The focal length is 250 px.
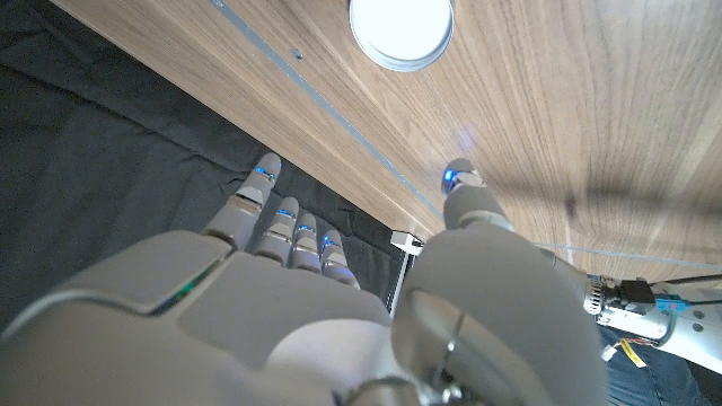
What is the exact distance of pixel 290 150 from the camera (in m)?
0.532

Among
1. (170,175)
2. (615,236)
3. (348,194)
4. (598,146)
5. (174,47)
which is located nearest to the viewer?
(598,146)

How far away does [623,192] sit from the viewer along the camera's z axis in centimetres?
32.2

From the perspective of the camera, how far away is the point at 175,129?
513 mm

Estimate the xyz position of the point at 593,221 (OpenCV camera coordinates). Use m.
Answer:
(0.386, 0.019, 0.406)

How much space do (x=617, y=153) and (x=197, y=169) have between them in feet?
2.277

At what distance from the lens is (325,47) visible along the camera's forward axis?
0.264 m

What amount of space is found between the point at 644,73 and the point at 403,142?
23.8cm

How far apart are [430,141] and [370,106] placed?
0.098 m

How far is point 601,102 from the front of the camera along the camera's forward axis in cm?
22.3

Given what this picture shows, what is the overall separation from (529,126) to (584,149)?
0.069 meters

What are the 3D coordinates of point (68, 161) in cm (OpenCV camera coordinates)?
(-49.2, -7.5, 42.7)

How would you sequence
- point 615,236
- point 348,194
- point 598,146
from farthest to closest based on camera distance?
point 348,194, point 615,236, point 598,146

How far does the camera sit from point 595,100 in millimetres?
225

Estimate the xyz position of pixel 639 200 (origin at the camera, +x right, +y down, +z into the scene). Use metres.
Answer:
(0.370, -0.011, 0.327)

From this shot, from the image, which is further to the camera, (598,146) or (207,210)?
(207,210)

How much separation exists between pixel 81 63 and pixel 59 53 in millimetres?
25

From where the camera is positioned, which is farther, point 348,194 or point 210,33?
point 348,194

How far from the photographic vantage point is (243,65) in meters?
0.334

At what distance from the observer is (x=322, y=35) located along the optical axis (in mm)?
253

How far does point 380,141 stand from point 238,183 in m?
0.396

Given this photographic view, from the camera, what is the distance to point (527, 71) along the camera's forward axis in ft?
0.722

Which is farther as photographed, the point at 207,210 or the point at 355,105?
the point at 207,210
